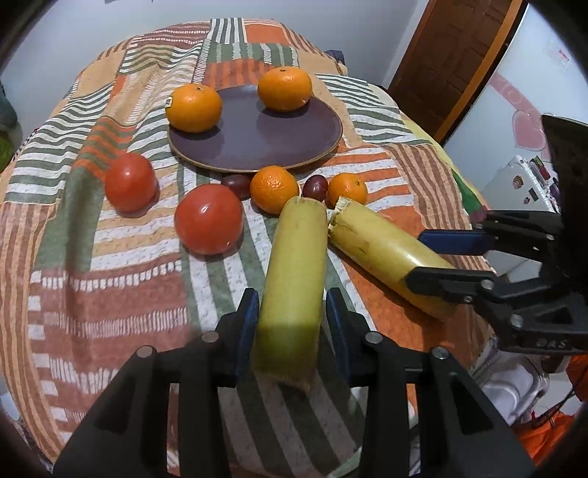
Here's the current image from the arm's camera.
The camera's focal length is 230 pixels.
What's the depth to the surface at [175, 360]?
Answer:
64 millimeters
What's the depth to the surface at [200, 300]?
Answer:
128 millimeters
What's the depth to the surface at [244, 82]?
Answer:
294 millimeters
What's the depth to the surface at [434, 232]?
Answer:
136 millimeters
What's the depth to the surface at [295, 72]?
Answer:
221 millimeters
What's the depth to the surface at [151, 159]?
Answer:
187 millimeters
